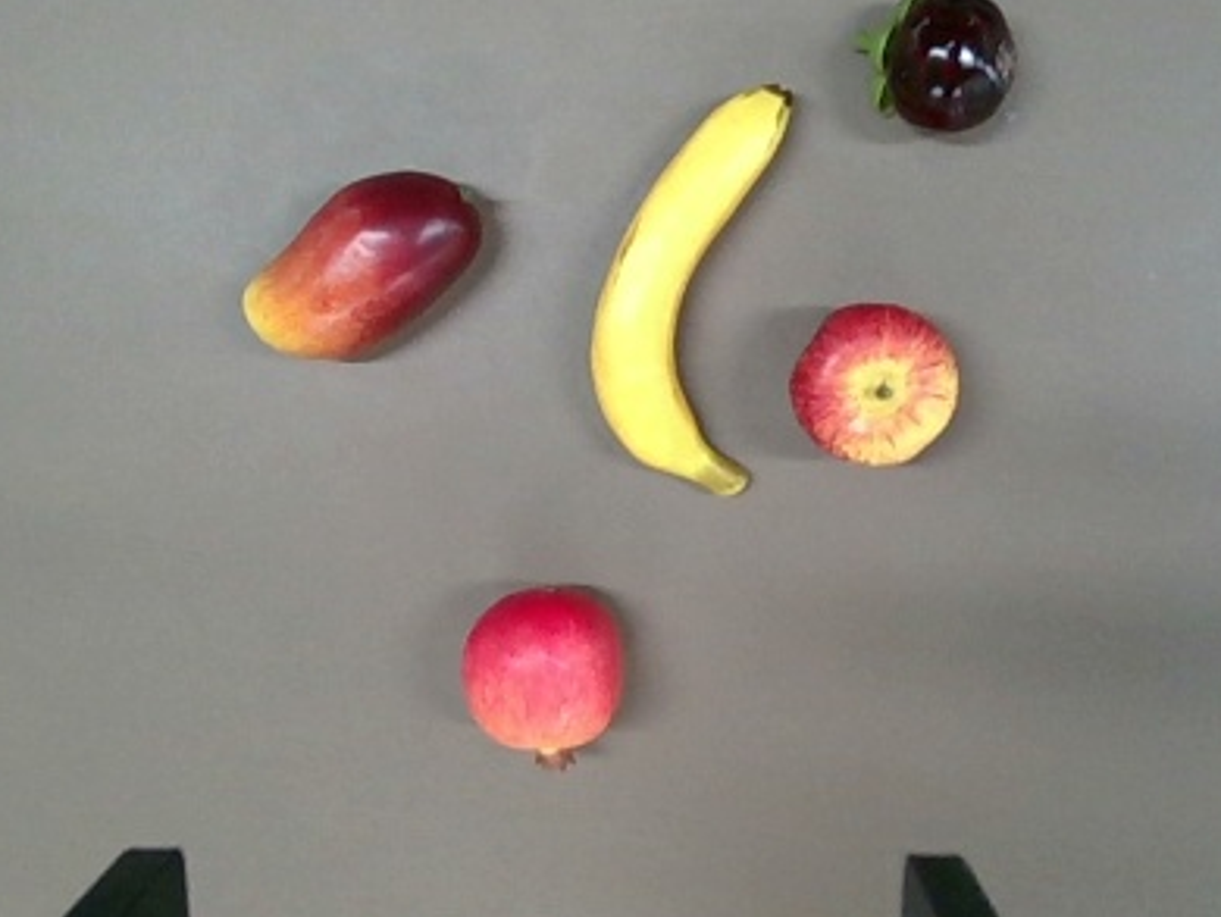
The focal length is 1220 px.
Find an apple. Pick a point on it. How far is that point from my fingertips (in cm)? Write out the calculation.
Where the fingertips would meet: at (544, 916), depth ≈ 16.4 cm
Apple: at (878, 367), depth ≈ 52.6 cm
Ahead = object depth - fingertip depth = 52.6 - 16.4 = 36.2 cm
Right of the fingertips ≈ 12.2 cm
Down from the fingertips ≈ -10.1 cm
Straight-line distance = √(ahead² + right² + down²) = √(36.2² + 12.2² + (-10.1)²) = 39.5 cm
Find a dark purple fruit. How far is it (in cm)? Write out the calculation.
Location: (940, 54)
Edge pixels: (876, 82), (1013, 38)
Size in pixels = √((1013 - 876)² + (82 - 38)²) = 144 px
True size ≈ 6.0 cm
Depth = focal length × true size / size in pixels = 1220 × 6.0 / 144 = 50.8 cm
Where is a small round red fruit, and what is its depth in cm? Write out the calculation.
Location: (543, 649)
Edge pixels: (484, 731), (608, 607)
Size in pixels = √((608 - 484)² + (731 - 607)²) = 175 px
True size ≈ 8.2 cm
Depth = focal length × true size / size in pixels = 1220 × 8.2 / 175 = 57.2 cm
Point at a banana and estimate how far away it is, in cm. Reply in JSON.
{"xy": [712, 176], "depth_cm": 54.9}
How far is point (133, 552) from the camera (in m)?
0.642
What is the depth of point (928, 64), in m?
0.522
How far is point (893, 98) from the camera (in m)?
0.541
